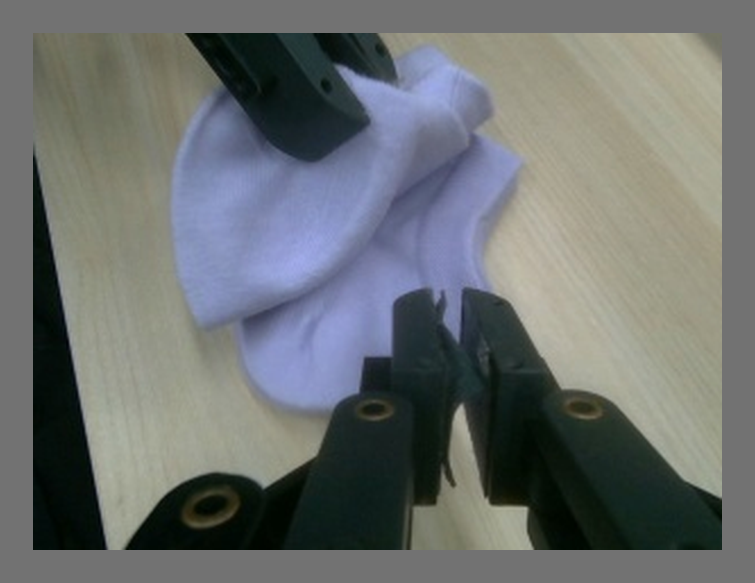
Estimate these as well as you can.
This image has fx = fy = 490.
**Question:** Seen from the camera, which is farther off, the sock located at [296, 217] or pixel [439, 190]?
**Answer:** Pixel [439, 190]

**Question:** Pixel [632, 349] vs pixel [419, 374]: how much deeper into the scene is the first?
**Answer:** 6.3 centimetres

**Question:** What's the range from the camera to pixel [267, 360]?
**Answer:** 13.8 centimetres

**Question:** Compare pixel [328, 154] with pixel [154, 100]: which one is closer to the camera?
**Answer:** Pixel [328, 154]

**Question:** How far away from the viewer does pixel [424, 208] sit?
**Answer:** 15.1 centimetres

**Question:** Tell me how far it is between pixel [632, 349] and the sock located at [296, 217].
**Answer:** 9.7 centimetres

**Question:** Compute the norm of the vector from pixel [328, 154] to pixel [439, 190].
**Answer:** 4.9 centimetres

